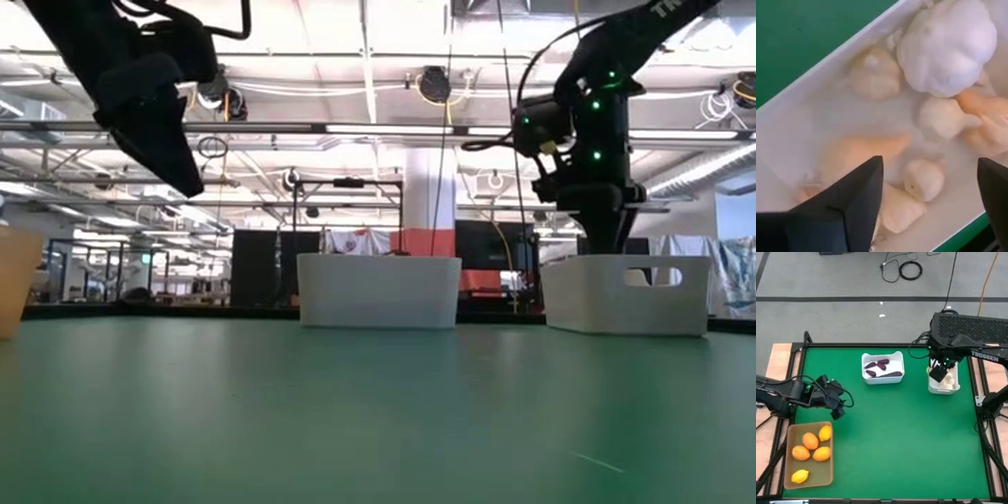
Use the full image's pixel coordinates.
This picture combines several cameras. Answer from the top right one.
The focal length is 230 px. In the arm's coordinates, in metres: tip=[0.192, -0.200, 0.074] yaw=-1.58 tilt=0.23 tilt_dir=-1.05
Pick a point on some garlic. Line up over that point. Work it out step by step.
Garlic: pixel (946, 46)
Where the gripper would land: (905, 127)
Offset right in the image ≈ 0.015 m
Offset up in the image ≈ 0.057 m
Image right, in the arm's axes = (cos(yaw), sin(yaw)) = (cos(-1.58), sin(-1.58)) = (-0.009, -1.000)
Image up, in the arm's axes = (-sin(yaw), cos(yaw)) = (1.000, -0.009)
Move = offset right × image right + offset up × image up = 0.015 × (-0.009, -1.000) + 0.057 × (1.000, -0.009) = (0.057, -0.016) m
Target = tip + move = (0.192, -0.200) + (0.057, -0.016) = (0.249, -0.216) m
Distance to move = √(0.057² + (-0.016)²) = 0.059 m
Lined up to begin with (within 0.02 m)? 0.059 ≥ 0.02, so no
